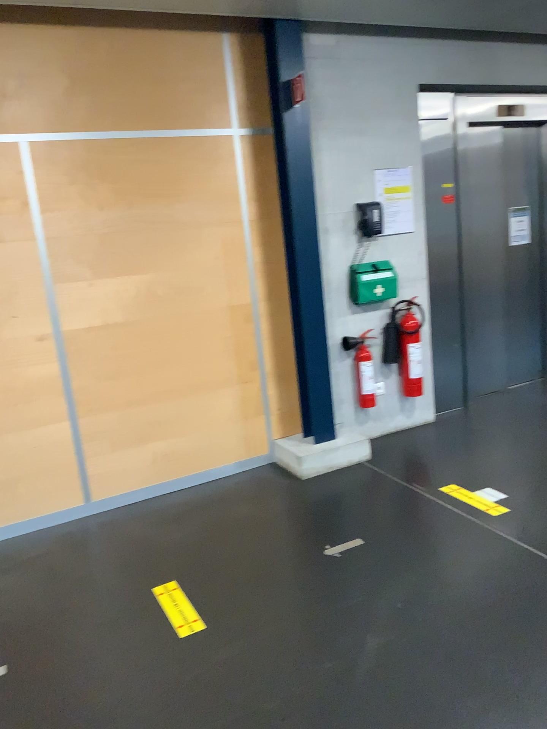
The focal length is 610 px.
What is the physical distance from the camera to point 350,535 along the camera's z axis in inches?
114

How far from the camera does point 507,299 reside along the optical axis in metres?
4.89

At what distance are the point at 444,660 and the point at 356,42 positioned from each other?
3419 mm

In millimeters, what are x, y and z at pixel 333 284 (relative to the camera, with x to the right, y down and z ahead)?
(389, -456, 3852)

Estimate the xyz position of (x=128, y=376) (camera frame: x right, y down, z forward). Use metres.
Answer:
(-0.83, 0.11, 3.47)

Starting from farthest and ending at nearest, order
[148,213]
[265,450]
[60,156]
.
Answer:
[265,450] → [148,213] → [60,156]

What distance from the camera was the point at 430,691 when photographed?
1897 mm

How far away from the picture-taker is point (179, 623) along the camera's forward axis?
2.35 m

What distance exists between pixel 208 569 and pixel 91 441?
112cm

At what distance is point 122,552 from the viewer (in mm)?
2969

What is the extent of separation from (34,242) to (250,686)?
92.7 inches

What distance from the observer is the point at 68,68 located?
311 cm

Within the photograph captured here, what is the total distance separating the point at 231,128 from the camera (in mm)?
3537

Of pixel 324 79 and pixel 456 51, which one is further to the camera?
pixel 456 51

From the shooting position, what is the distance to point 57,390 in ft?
10.8

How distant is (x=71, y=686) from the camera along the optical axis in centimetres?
208

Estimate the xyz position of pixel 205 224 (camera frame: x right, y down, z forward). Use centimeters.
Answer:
(-39, -77, 355)

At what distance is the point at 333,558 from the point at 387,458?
1.19 meters

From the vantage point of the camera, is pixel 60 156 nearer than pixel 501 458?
Yes

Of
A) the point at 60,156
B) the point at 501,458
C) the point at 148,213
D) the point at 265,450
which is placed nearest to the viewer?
the point at 60,156

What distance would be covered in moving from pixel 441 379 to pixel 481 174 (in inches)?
62.4

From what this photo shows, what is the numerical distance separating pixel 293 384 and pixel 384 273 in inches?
37.1

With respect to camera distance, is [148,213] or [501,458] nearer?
[148,213]
